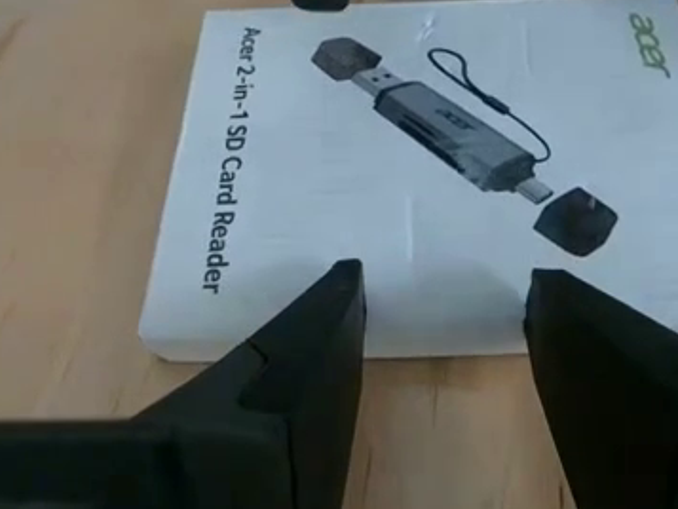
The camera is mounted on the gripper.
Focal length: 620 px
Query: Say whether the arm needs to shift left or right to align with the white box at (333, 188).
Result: Should be left.
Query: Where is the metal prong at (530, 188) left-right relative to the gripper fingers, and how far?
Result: Estimate: 1.6 centimeters to the right.
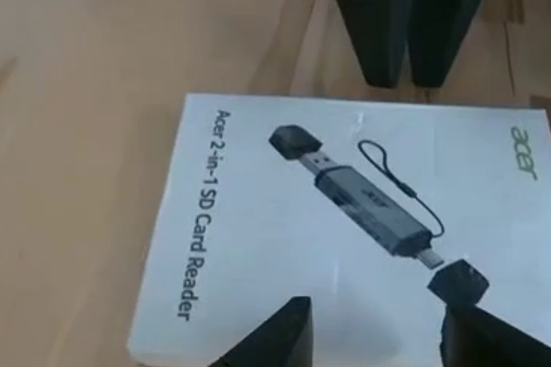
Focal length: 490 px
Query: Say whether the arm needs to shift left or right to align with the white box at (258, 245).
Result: Should be left.
